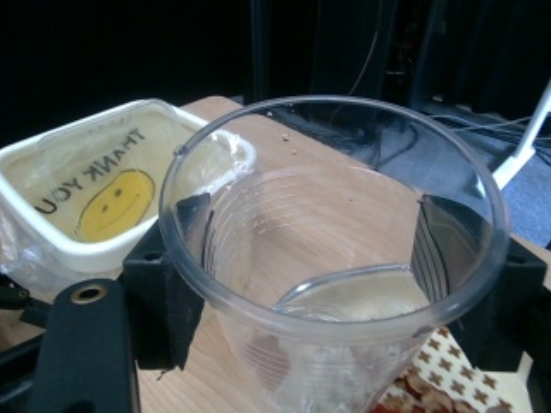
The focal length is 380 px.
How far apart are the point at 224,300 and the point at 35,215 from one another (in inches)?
8.51

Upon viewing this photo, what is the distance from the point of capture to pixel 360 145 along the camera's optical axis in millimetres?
134

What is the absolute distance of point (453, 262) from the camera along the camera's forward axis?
0.09 meters

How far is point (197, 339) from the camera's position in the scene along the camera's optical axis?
32.6 cm

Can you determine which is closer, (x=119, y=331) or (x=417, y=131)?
(x=119, y=331)

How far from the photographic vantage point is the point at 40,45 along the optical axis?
1.09 m

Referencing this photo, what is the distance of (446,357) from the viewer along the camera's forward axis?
0.21 metres

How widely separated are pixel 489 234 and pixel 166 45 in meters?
1.48

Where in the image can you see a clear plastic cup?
[326, 207]

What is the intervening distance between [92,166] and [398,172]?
0.981 ft

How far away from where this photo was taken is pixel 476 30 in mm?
1787

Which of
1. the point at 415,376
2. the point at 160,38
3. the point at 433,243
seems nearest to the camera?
the point at 433,243

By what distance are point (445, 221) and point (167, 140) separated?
31.4cm

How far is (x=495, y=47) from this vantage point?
1.77m

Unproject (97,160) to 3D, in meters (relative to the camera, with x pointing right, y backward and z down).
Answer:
(-0.163, -0.342, -0.042)

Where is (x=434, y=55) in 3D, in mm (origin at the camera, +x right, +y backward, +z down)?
(641, -1496, -607)

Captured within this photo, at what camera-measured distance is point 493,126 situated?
5.982 feet

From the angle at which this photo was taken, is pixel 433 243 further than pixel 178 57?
No
